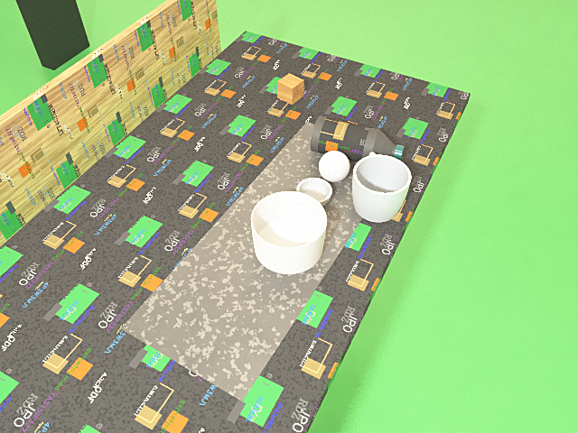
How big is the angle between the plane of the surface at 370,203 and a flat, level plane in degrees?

About 86 degrees

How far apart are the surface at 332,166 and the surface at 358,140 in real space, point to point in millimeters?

About 75 mm

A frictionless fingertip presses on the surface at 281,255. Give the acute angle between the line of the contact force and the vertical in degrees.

About 88 degrees

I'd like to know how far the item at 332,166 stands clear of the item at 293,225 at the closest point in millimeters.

About 96 mm

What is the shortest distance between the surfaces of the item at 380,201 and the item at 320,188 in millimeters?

About 35 mm

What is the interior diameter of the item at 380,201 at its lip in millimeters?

About 87 mm

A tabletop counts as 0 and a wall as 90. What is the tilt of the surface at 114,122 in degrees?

About 90 degrees

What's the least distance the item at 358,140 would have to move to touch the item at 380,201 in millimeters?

About 7 mm

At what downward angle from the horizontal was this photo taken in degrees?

About 49 degrees

